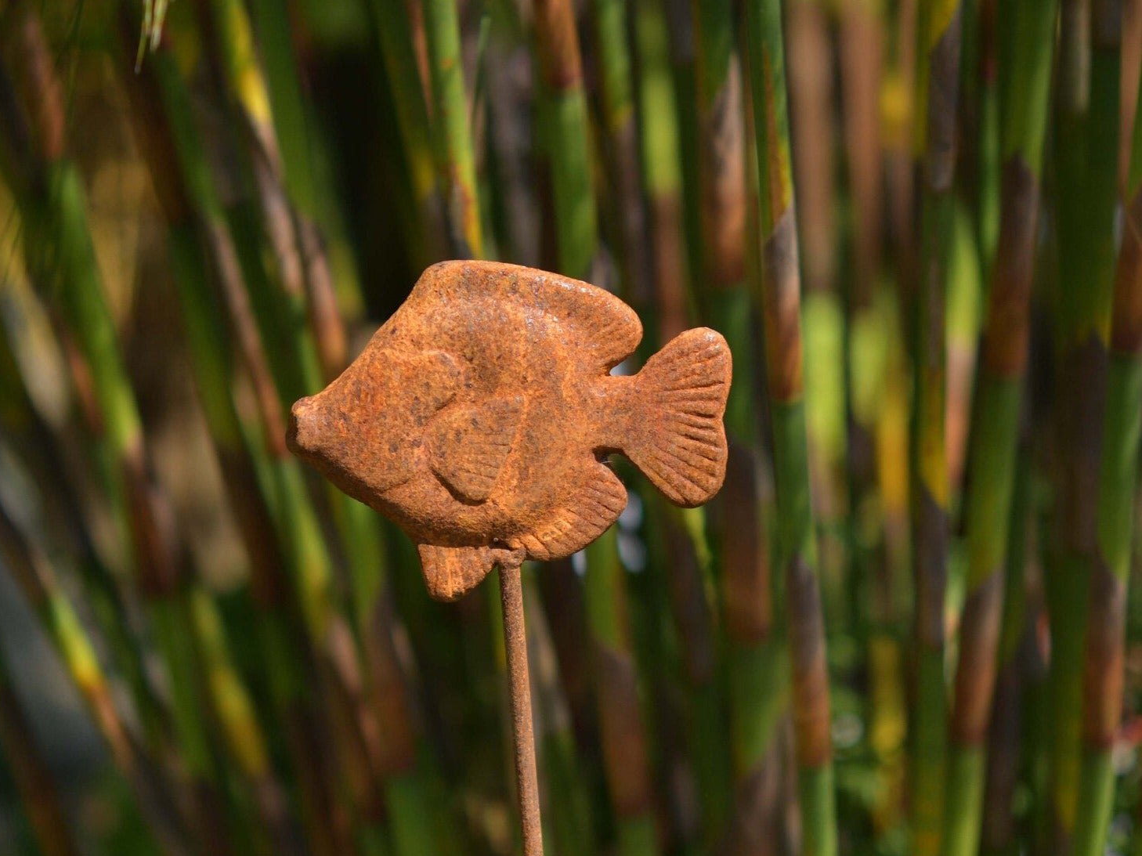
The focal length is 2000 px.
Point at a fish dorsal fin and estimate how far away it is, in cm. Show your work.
Position in the image: (551, 297)
Edge pixels: (432, 265), (641, 337)
Span in pixels = √((641 − 432)² + (337 − 265)²) = 221 px
True span ≈ 5.4 cm
Distance = focal length × true span ÷ span in pixels = 2000 × 5.4 ÷ 221 = 48.9 cm
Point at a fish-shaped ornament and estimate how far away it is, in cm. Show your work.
Position in the image: (512, 418)
Edge pixels: (289, 442), (724, 395)
Span in pixels = √((724 − 289)² + (442 − 395)²) = 438 px
True span ≈ 10.8 cm
Distance = focal length × true span ÷ span in pixels = 2000 × 10.8 ÷ 438 = 49.3 cm
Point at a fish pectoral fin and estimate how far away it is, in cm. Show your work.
Position in the image: (472, 444)
Edge pixels: (448, 489), (500, 397)
Span in pixels = √((500 − 448)² + (489 − 397)²) = 106 px
True span ≈ 2.6 cm
Distance = focal length × true span ÷ span in pixels = 2000 × 2.6 ÷ 106 = 49.1 cm
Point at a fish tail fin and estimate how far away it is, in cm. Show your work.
Position in the image: (682, 417)
Edge pixels: (673, 502), (690, 329)
Span in pixels = √((690 − 673)² + (502 − 329)²) = 174 px
True span ≈ 4.3 cm
Distance = focal length × true span ÷ span in pixels = 2000 × 4.3 ÷ 174 = 49.4 cm
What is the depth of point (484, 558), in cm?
50.1
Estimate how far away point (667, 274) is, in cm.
66.7
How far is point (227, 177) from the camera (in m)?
0.603
